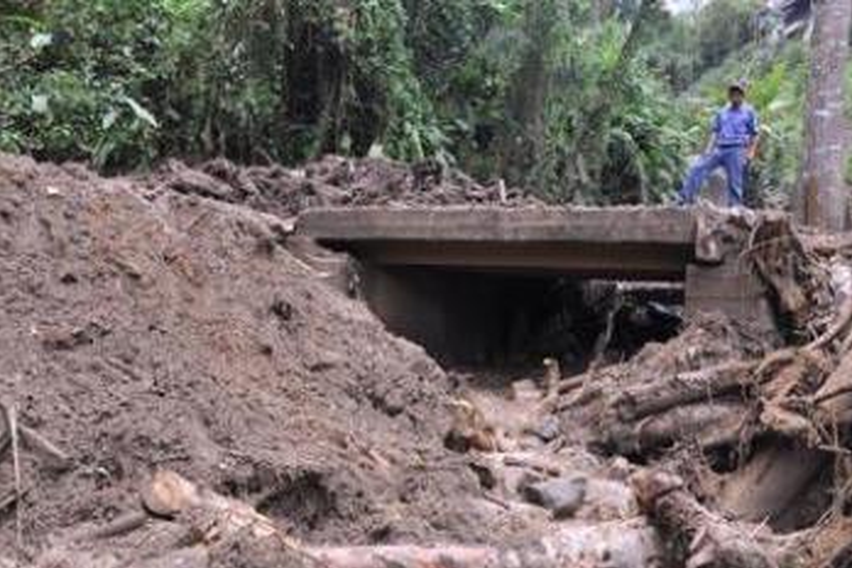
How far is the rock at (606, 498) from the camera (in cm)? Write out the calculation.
Edges: (582, 509), (638, 508)
Actual span ~ 28.1 cm
Apparent span = sqrt((638 - 582)**2 + (509 - 508)**2) = 56 px
Focal length ~ 1170 px
Depth = focal length * actual span / apparent span = 1170 * 28.1 / 56 = 587.1 cm
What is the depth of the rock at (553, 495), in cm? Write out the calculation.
Edges: (519, 488), (587, 488)
Actual span ~ 33.6 cm
Apparent span = 587 - 519 = 68 px
Depth = focal length * actual span / apparent span = 1170 * 33.6 / 68 = 578.1 cm
